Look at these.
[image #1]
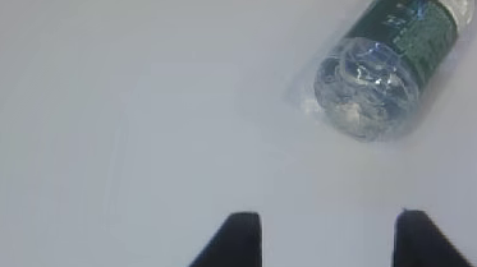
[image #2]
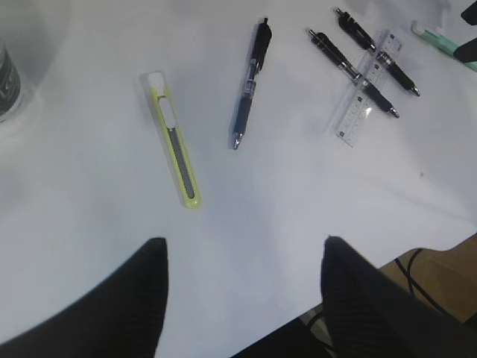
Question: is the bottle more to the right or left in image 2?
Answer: Left.

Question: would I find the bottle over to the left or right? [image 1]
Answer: Right.

